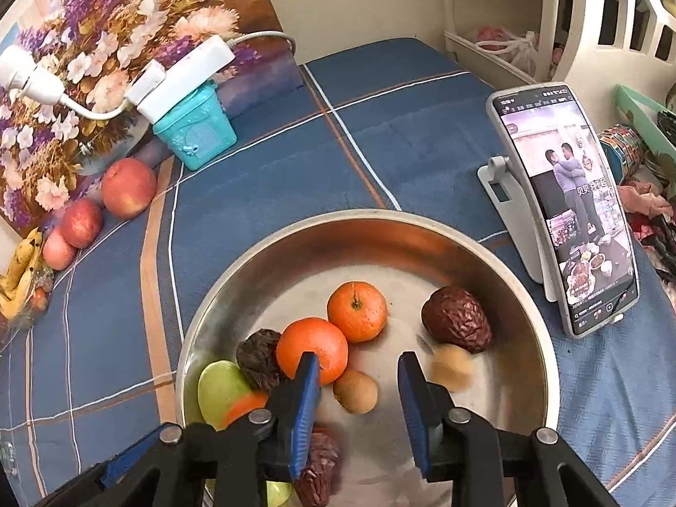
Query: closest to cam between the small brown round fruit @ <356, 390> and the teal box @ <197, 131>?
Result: small brown round fruit
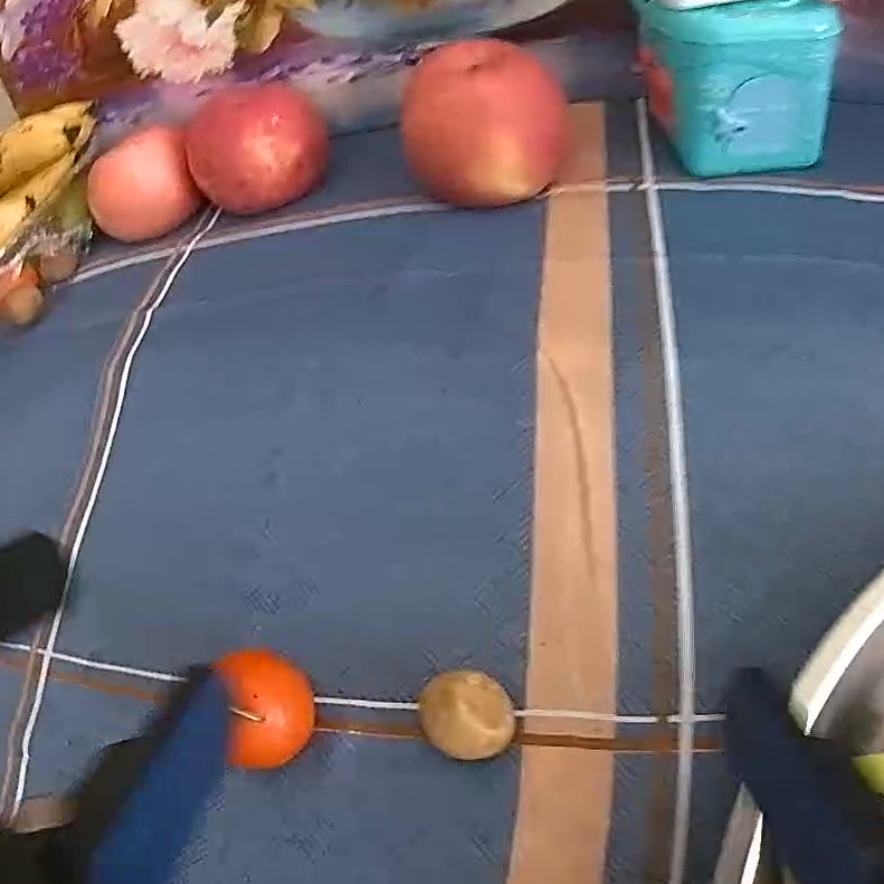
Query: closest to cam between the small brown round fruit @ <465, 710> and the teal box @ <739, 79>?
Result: small brown round fruit
